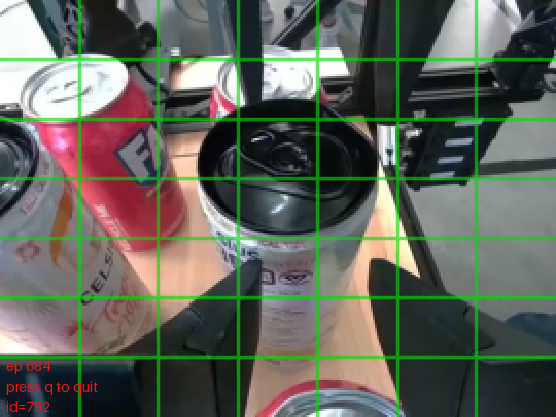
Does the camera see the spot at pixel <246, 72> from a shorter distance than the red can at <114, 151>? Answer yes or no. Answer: Yes.
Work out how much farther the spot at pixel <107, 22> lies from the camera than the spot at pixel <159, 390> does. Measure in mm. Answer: 391 mm.
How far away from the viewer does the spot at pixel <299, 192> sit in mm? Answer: 109 mm.
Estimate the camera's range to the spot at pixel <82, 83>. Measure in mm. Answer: 195 mm.
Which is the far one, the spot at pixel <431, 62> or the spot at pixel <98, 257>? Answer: The spot at pixel <431, 62>.
